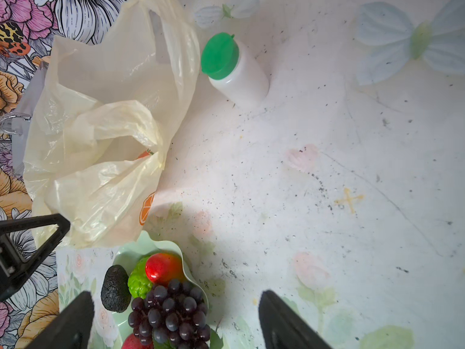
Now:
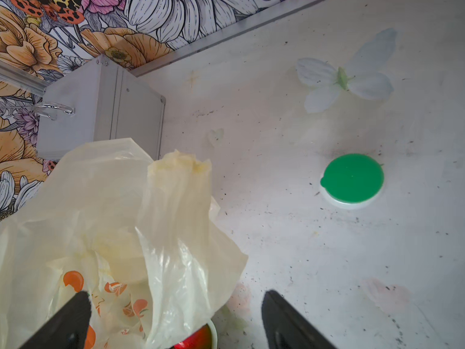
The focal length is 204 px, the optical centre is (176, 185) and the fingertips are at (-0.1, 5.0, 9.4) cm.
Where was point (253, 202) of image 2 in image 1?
[193, 138]
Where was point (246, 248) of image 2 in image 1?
[197, 178]
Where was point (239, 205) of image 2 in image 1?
[184, 146]
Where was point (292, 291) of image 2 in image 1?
[238, 195]
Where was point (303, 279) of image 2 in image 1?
[243, 180]
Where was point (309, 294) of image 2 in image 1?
[251, 189]
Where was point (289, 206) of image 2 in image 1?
[218, 126]
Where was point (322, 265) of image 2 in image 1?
[253, 160]
